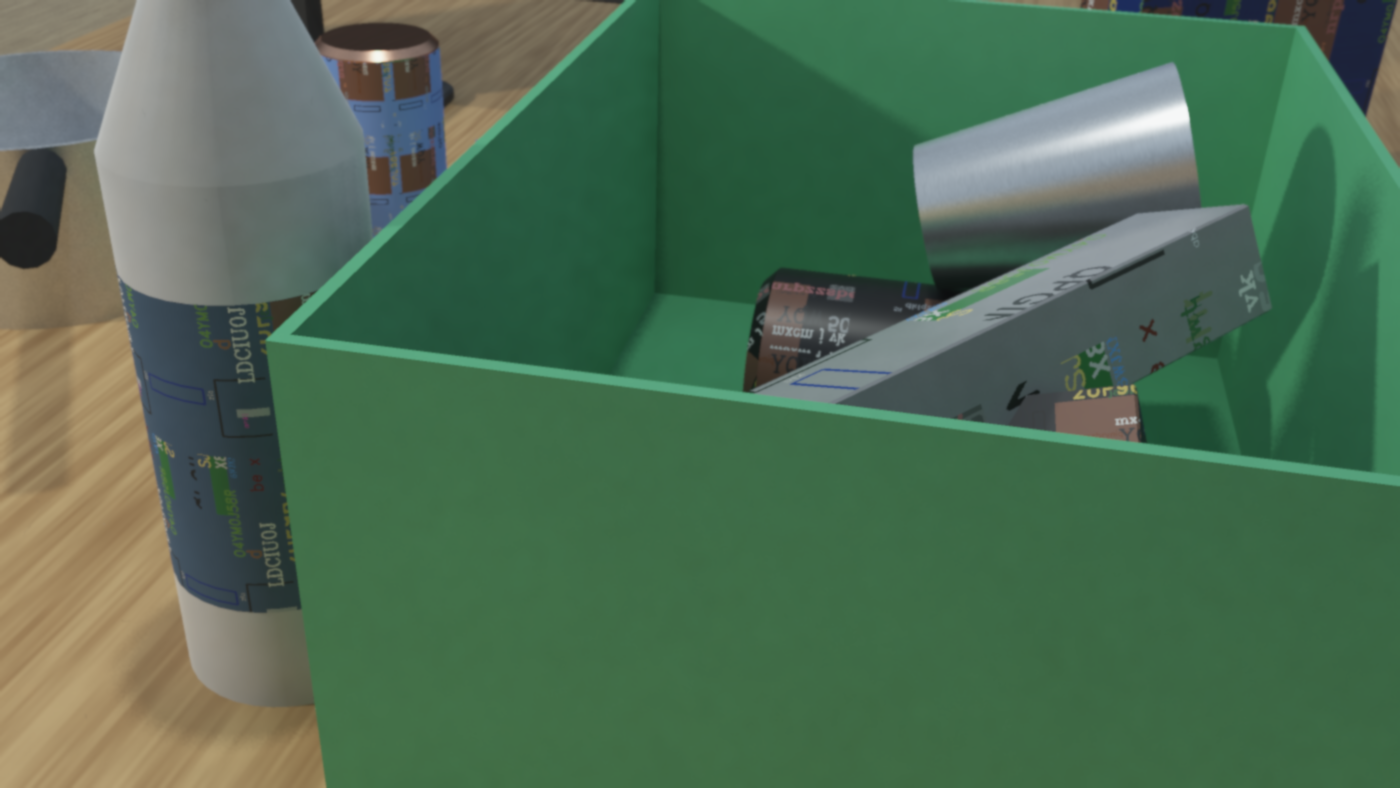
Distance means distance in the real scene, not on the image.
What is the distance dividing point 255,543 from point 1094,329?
266mm

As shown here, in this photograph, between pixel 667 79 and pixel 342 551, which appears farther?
pixel 667 79

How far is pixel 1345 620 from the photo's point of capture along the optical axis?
0.311 m

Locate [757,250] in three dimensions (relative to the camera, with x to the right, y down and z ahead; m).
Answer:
(0.030, -0.075, 0.731)

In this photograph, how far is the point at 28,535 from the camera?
1.818ft

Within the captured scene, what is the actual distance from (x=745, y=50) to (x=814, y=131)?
52mm

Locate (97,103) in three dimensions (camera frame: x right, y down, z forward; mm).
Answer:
(-350, -169, 816)

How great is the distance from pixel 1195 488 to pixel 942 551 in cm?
5.7

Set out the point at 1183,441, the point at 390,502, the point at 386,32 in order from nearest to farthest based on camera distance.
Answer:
the point at 390,502 → the point at 1183,441 → the point at 386,32

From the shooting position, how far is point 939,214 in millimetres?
537

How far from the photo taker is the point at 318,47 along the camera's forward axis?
29.03 inches

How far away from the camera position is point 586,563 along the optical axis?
347mm

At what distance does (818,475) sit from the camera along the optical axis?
32.1 cm

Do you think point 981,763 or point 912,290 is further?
point 912,290

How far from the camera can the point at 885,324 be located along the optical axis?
556 mm

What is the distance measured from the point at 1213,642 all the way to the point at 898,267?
0.417m

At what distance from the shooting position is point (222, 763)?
45.0 centimetres

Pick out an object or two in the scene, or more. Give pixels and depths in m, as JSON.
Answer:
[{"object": "cup", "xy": [1053, 176], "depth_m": 0.520}]
